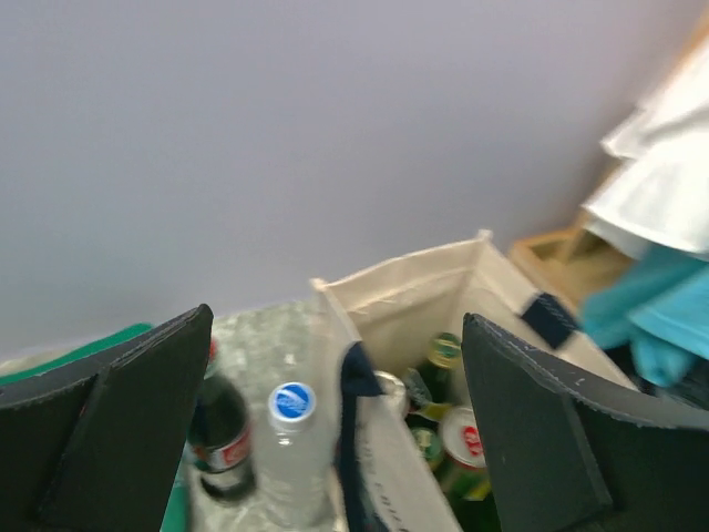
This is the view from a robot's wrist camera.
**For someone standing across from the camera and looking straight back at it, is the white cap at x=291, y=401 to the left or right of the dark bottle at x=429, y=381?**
right

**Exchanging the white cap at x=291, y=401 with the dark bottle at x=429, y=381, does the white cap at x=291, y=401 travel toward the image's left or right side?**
right

